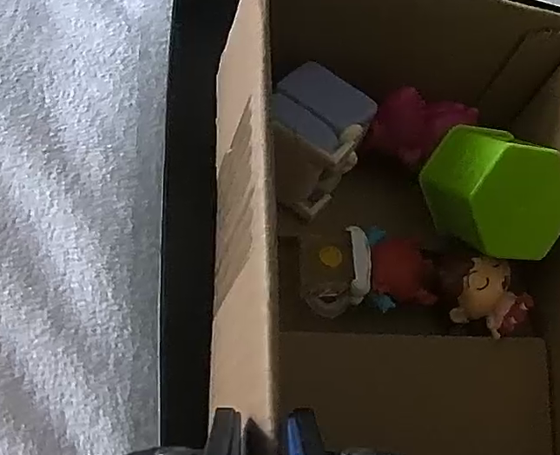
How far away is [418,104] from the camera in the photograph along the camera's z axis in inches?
11.00

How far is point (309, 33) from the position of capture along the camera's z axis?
26.6 cm

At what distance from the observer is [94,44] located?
13.06 inches

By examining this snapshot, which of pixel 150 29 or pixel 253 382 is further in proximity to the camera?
pixel 150 29

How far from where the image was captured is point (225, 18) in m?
0.35

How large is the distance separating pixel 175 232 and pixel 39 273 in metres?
0.06

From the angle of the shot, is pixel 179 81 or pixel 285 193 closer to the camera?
pixel 285 193

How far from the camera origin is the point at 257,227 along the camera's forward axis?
178 millimetres

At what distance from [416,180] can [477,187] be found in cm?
5.9

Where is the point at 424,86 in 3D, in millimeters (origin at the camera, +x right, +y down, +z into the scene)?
(67, -66, 292)

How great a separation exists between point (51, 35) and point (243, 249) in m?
0.21

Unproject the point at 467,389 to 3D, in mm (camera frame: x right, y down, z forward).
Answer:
(78, 66, 254)

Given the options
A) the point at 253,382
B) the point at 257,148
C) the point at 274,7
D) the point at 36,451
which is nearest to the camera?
the point at 253,382

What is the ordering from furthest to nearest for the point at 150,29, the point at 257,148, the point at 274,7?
the point at 150,29 → the point at 274,7 → the point at 257,148

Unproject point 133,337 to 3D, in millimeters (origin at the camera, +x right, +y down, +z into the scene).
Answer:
(-59, 44, 253)

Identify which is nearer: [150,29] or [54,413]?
[54,413]

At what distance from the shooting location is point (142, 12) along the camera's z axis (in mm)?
351

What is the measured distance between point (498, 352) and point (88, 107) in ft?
0.73

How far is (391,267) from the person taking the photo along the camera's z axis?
0.26 meters

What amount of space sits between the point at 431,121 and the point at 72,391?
190 mm

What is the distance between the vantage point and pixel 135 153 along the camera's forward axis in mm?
297

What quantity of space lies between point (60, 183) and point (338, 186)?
12.5 cm

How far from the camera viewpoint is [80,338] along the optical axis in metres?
0.25
